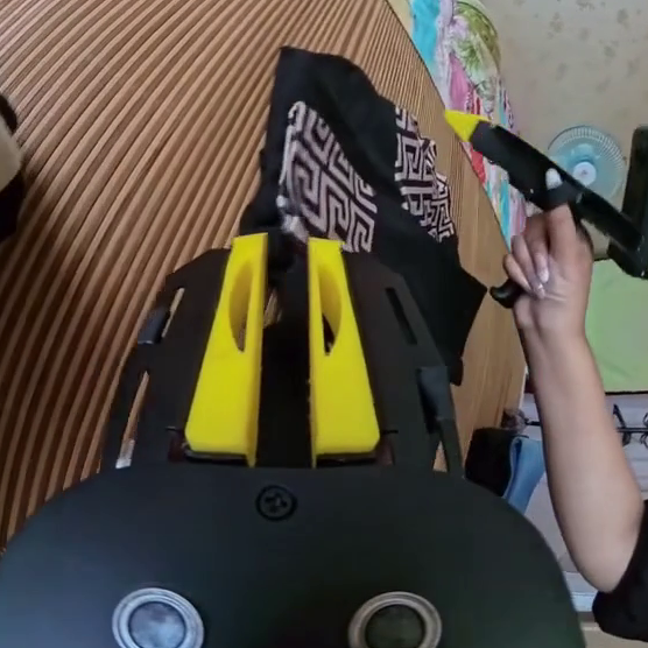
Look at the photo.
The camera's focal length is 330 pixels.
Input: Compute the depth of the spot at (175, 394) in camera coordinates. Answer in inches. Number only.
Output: 2.8
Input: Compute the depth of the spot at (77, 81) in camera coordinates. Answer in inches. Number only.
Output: 3.8
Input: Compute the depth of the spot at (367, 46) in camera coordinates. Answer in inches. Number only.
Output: 10.5
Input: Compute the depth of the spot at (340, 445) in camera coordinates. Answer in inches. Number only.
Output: 2.7
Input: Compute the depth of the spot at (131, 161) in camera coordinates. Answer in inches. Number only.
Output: 5.0
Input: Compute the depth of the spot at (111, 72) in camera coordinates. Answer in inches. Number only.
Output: 4.2
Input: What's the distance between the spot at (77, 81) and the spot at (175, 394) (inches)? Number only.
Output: 6.0
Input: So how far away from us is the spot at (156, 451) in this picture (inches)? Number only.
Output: 2.5
